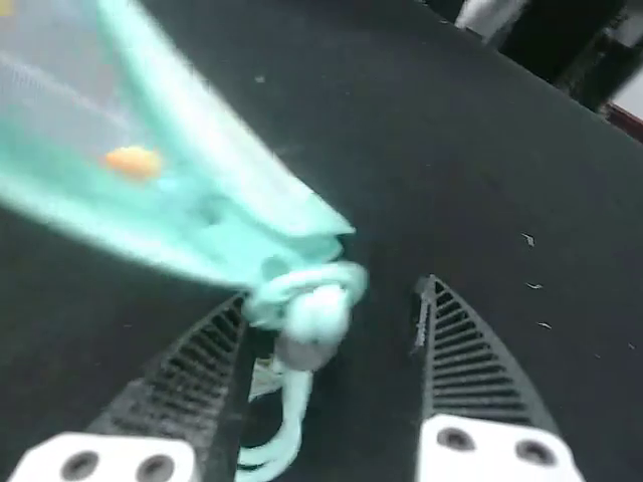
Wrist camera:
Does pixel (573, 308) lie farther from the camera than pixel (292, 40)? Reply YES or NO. NO
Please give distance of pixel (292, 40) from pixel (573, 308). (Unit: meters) approximately 0.265m
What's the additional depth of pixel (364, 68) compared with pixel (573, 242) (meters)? approximately 0.047m
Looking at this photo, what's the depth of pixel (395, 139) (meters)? approximately 0.308m
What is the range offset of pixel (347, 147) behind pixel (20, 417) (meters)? approximately 0.104m
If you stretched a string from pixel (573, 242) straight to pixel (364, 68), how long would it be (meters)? approximately 0.189m
